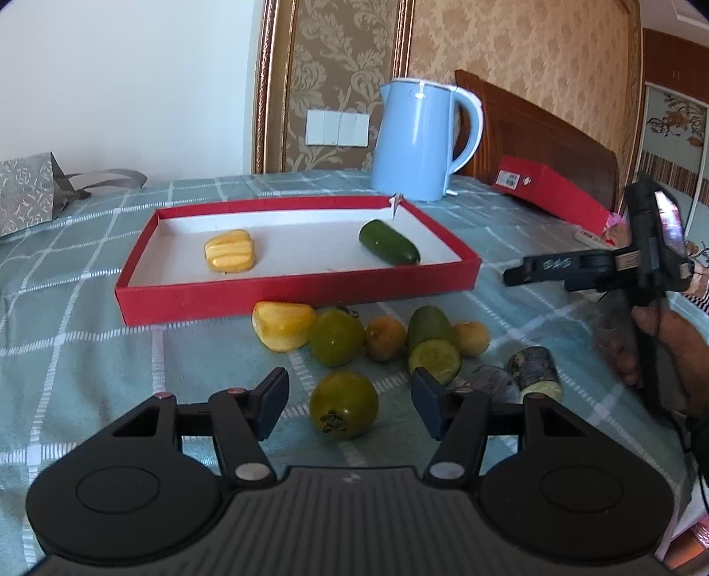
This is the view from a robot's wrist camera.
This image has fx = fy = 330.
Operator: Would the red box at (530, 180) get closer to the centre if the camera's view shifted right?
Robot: yes
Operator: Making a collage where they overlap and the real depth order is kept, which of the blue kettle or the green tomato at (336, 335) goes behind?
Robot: the blue kettle
